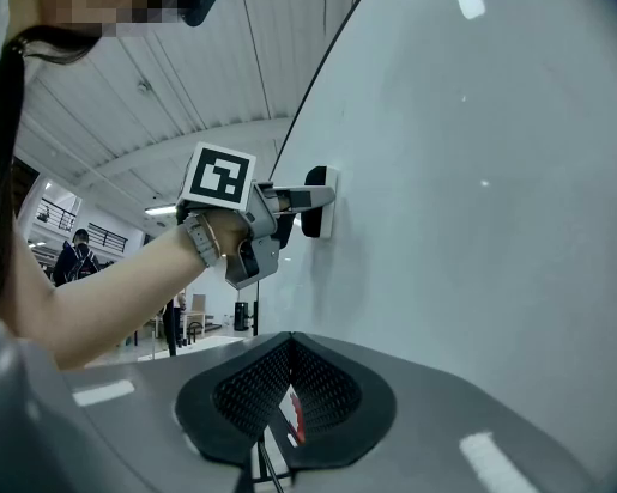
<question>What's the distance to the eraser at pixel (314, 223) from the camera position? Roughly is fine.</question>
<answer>26 centimeters</answer>
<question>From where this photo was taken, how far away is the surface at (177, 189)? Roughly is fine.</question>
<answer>216 centimeters</answer>
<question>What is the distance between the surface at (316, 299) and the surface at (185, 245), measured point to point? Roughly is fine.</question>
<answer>19 centimeters</answer>
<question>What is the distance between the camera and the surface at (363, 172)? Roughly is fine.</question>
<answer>18 centimeters</answer>
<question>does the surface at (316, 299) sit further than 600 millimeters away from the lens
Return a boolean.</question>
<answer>false</answer>
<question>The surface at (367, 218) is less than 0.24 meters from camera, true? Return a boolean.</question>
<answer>true</answer>
